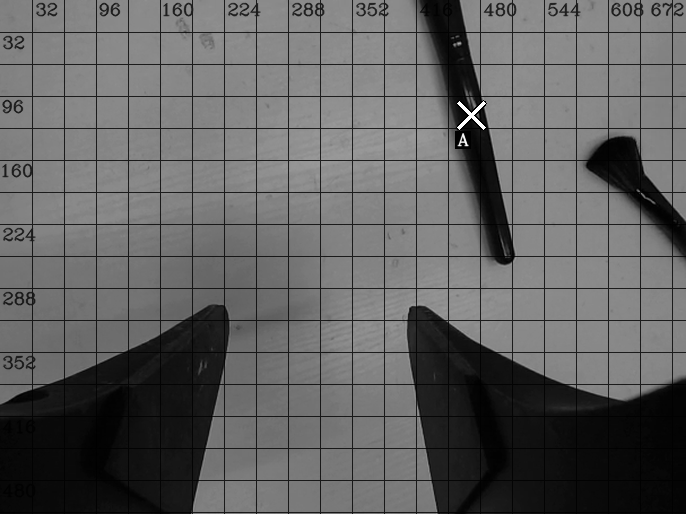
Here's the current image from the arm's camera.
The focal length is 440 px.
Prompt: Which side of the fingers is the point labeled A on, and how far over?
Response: 0.075 meters to the right

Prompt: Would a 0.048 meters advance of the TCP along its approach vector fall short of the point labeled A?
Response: Yep

